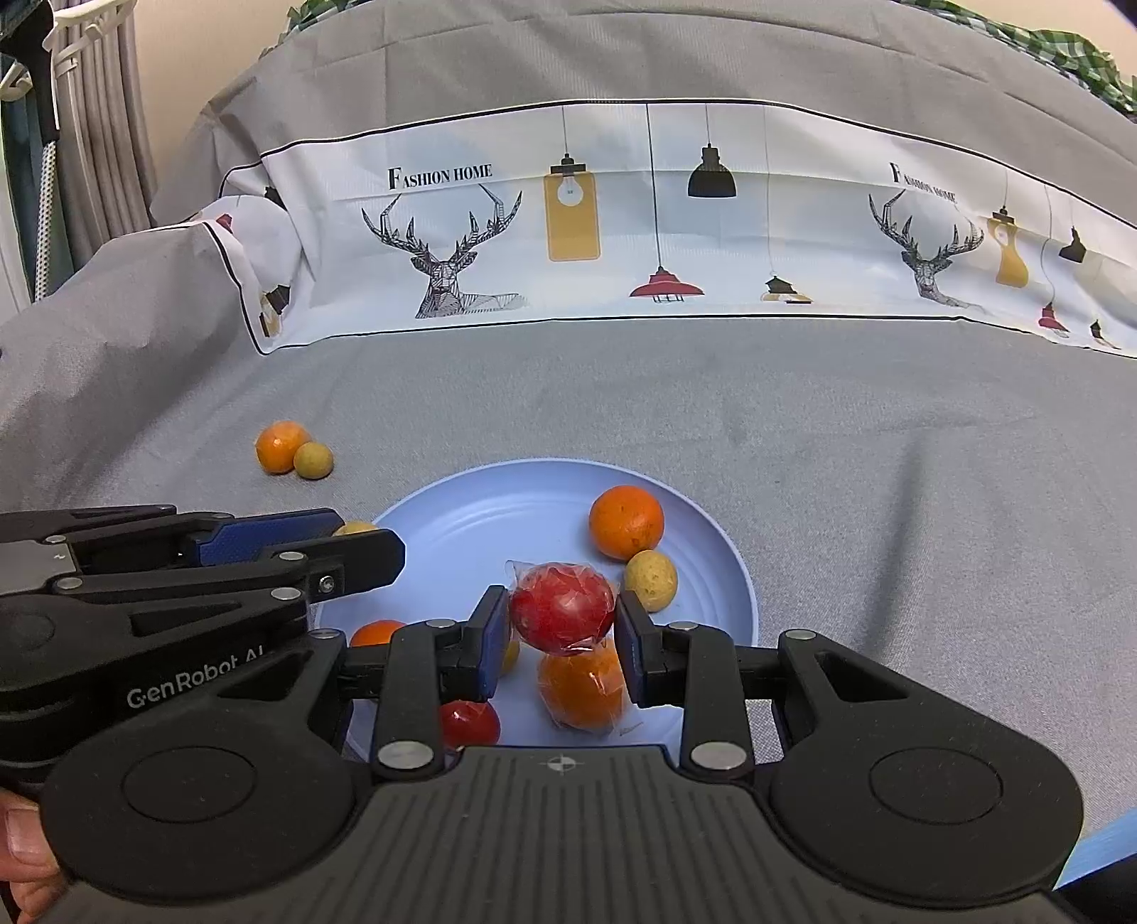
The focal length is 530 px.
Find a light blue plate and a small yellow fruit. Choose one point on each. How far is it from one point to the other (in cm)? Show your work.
Light blue plate: pixel (512, 512), depth ≈ 30.2 cm
Small yellow fruit: pixel (651, 580), depth ≈ 24.1 cm
Difference across the image ≈ 7.5 cm
Depth difference = 30.2 - 24.1 = 6.1 cm
Distance = sqrt(difference across the image^2 + depth difference^2) = sqrt(7.5^2 + 6.1^2) = 9.7 cm
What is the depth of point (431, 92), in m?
0.512
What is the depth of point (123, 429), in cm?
33.1
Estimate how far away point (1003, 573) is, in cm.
23.0
